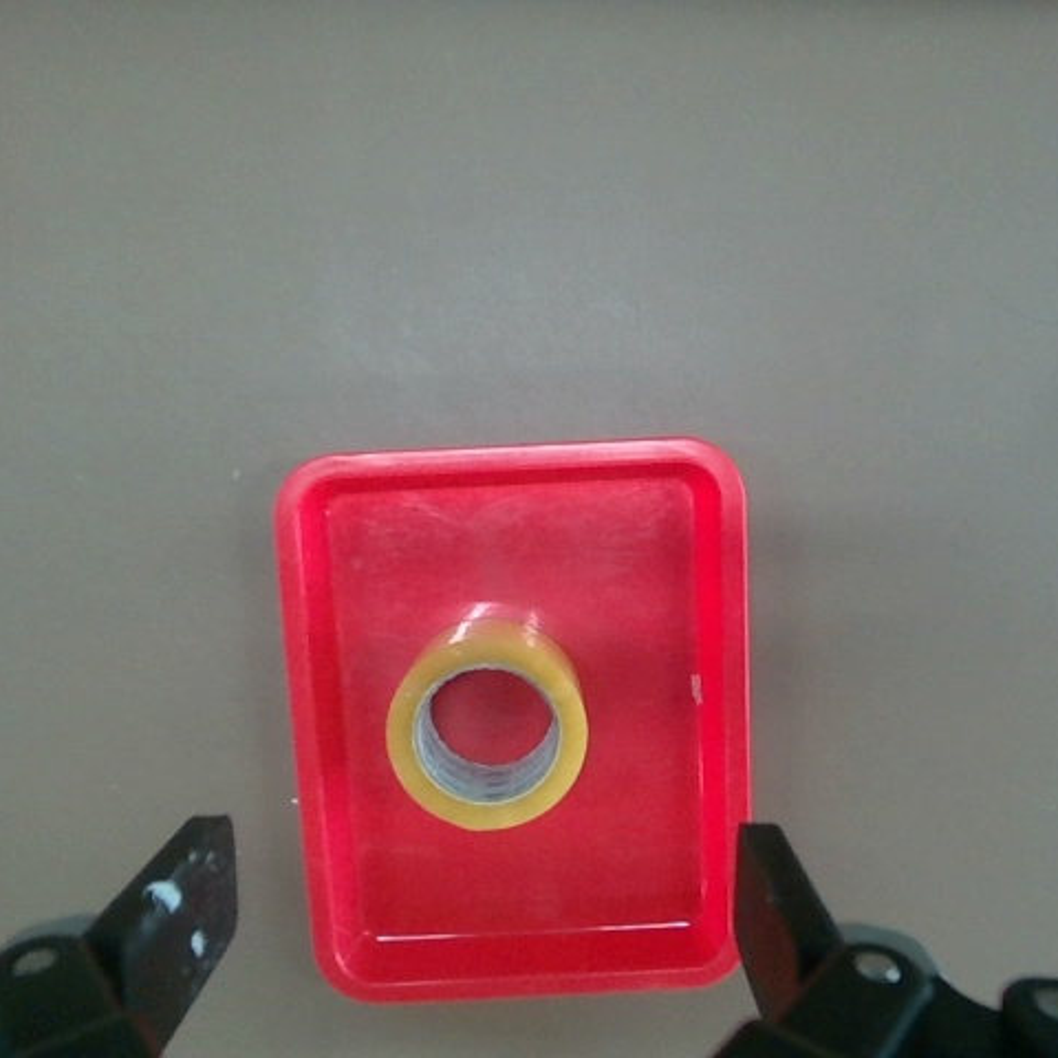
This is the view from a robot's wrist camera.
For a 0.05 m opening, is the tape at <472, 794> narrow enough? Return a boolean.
False

